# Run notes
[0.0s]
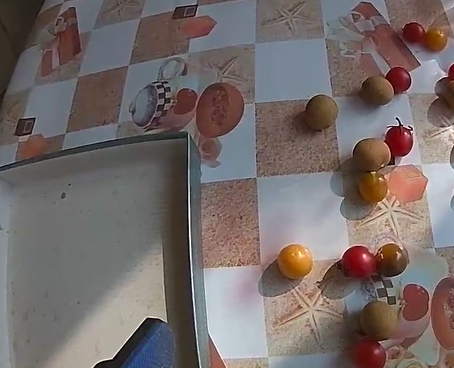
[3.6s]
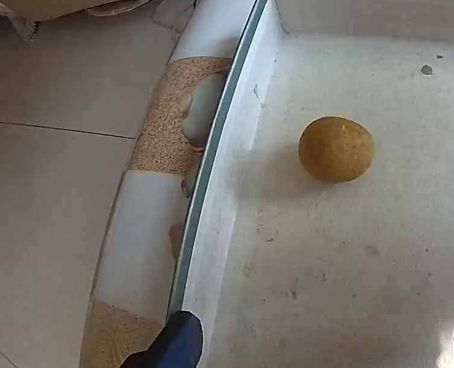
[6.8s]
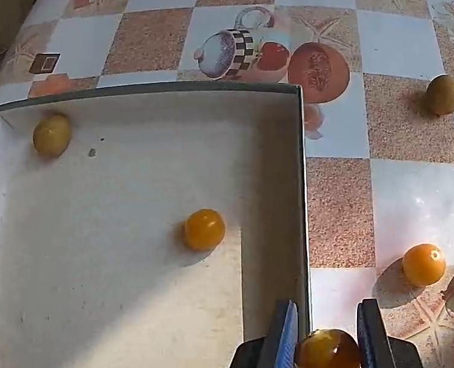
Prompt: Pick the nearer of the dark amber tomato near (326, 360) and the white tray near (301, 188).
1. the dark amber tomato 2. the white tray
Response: 1

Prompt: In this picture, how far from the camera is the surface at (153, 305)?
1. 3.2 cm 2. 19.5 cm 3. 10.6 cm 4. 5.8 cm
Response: 2

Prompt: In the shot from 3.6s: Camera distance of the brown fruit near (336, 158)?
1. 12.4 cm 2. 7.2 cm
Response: 1

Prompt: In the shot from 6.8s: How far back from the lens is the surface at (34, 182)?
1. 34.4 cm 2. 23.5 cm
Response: 2

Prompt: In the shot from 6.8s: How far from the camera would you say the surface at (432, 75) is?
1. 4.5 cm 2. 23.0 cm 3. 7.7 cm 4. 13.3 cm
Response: 2

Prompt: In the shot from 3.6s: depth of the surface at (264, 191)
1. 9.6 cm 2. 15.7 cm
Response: 2

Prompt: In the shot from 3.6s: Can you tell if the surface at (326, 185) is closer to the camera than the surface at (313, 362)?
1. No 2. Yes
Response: 1

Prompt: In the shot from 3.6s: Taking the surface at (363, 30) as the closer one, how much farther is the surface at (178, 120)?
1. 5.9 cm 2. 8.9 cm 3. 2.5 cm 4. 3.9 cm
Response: 3

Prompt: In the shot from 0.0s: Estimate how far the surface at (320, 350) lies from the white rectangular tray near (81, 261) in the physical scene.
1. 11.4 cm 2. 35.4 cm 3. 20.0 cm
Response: 3

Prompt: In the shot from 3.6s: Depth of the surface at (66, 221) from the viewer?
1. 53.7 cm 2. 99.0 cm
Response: 2

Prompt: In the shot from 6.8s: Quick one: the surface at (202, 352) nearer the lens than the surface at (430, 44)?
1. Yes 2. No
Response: 1

